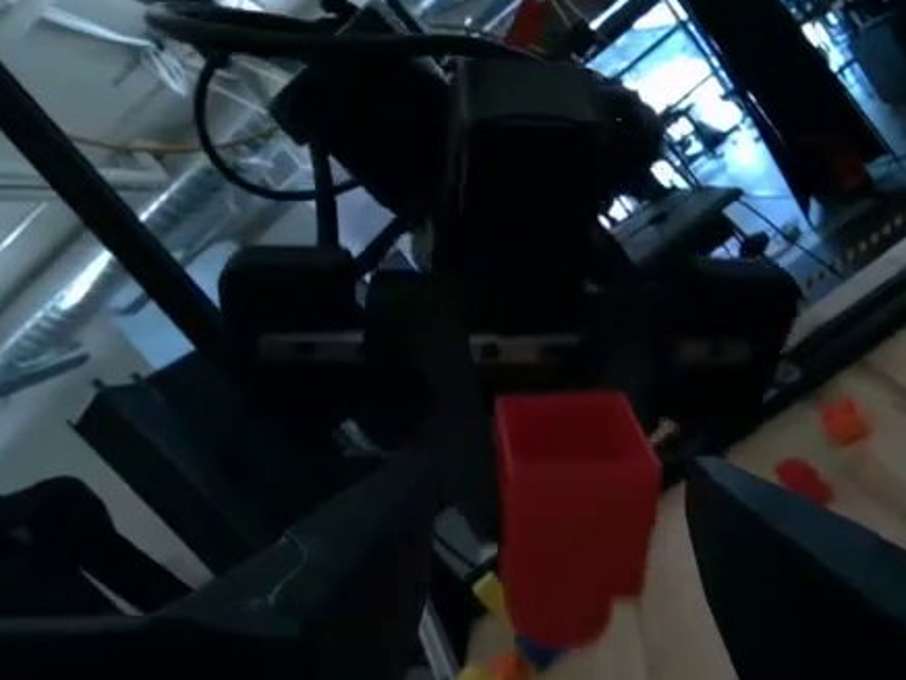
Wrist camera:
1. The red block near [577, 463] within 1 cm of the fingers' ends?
No.
